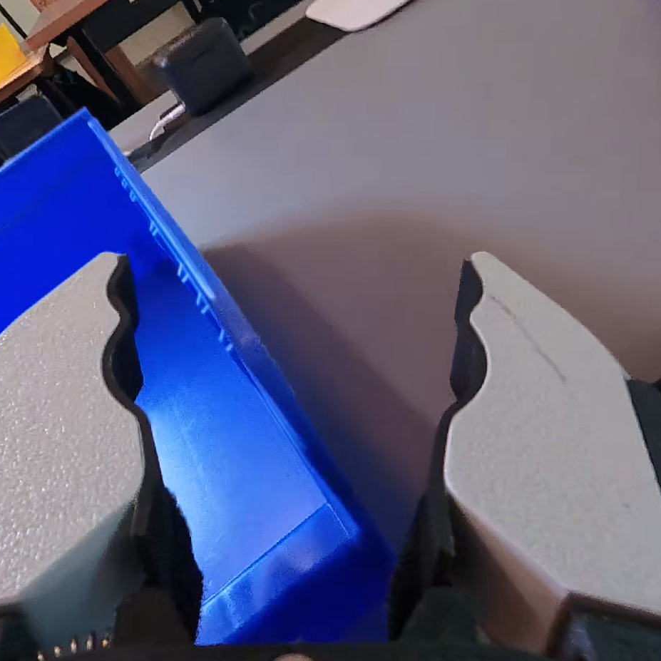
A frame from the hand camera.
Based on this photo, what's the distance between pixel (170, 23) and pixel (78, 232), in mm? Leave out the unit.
4518
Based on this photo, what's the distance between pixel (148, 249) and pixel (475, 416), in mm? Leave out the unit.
319
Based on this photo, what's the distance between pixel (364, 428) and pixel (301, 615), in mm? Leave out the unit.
81
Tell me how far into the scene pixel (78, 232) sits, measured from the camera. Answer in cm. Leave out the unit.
34.2
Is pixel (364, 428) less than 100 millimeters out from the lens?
no
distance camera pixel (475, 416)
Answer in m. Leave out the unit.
0.084
